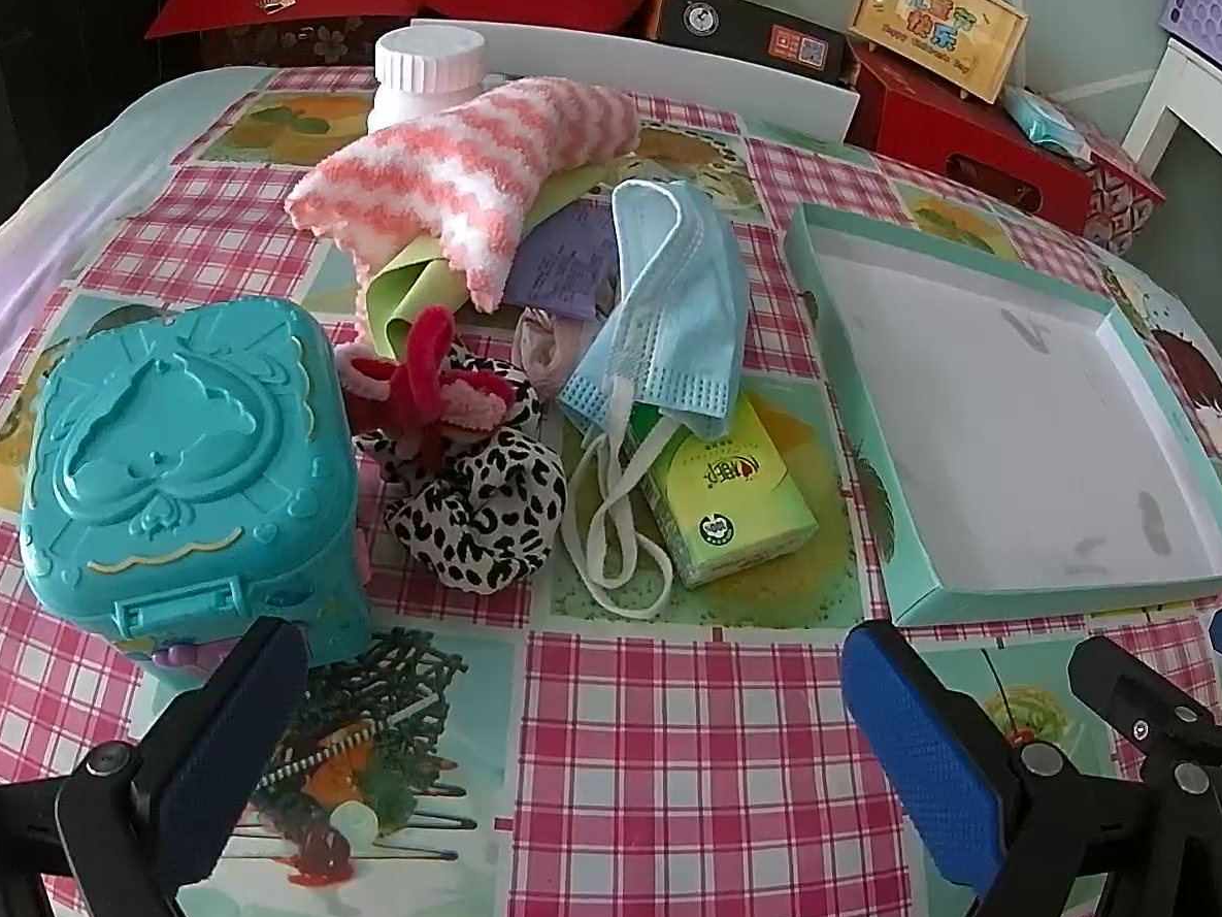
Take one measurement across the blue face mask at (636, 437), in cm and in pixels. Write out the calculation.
True size ~ 13.7 cm
Endpoints: (594, 597), (702, 192)
Size in pixels = sqrt((702 - 594)**2 + (597 - 192)**2) = 419 px
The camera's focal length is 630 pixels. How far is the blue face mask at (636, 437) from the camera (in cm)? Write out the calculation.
Depth = focal length * true size / size in pixels = 630 * 13.7 / 419 = 20.6 cm
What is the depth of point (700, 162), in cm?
38.8
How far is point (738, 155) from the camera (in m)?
0.401
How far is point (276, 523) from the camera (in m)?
0.110
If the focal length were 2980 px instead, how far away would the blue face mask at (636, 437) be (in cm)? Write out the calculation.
Depth = focal length * true size / size in pixels = 2980 * 13.7 / 419 = 97.4 cm
